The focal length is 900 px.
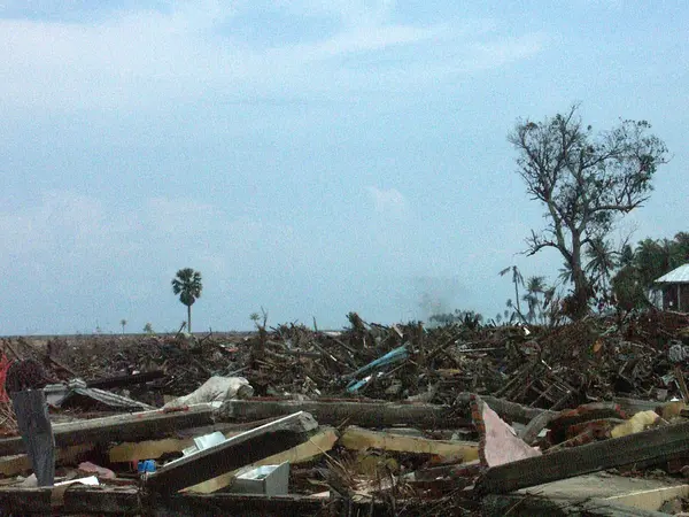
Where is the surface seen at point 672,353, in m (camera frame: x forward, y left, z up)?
(12.37, -4.50, -1.30)

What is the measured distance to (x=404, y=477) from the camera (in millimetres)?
4688

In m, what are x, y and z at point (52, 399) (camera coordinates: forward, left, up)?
(11.99, 3.89, -1.87)

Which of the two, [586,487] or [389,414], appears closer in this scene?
[586,487]

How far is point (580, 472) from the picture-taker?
3.84 m

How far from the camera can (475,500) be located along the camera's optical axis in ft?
13.7

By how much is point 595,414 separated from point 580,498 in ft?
8.37

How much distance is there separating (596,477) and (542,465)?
1449 millimetres

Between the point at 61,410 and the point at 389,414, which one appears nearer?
the point at 389,414

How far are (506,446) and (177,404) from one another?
5.23 meters

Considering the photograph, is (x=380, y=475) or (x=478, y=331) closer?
(x=380, y=475)

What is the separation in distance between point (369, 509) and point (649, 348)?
10.2 meters

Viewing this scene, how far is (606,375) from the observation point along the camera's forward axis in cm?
1142

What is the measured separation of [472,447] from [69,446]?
11.0 ft

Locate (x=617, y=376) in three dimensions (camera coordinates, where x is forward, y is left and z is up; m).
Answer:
(11.68, -3.54, -1.53)

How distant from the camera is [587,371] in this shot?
1020 centimetres

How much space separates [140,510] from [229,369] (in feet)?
32.5

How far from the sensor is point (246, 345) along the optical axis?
17.3 meters

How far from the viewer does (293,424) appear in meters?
4.68

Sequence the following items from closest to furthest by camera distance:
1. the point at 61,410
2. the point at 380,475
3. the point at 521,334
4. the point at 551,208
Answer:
the point at 380,475, the point at 61,410, the point at 521,334, the point at 551,208

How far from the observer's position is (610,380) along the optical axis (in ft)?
37.8

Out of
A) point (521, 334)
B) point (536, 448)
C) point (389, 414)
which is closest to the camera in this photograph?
point (536, 448)

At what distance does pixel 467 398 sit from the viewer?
26.3 feet
